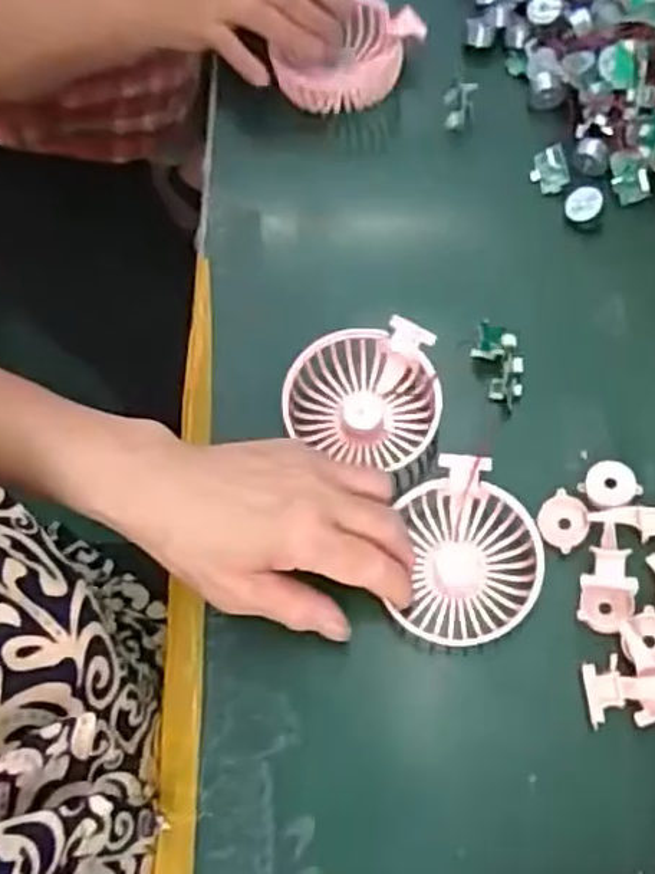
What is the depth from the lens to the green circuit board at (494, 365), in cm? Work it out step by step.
Opposite edges: (482, 320), (517, 403)
Actual size across the line of sight ≈ 5.5 cm
Size in pixels = √((517 − 482)² + (403 − 320)²) = 90 px
Focal length ≈ 860 px
Depth = focal length × actual size ÷ size in pixels = 860 × 5.5 ÷ 90 = 52.6 cm
